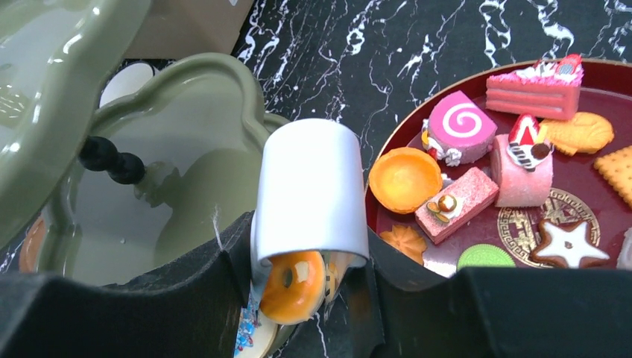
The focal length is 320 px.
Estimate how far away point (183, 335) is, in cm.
6.5
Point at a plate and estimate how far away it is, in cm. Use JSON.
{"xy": [584, 198], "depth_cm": 26.1}
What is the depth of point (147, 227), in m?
0.239
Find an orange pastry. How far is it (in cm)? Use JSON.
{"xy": [582, 134], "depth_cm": 26.3}
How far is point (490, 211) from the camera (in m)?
0.281
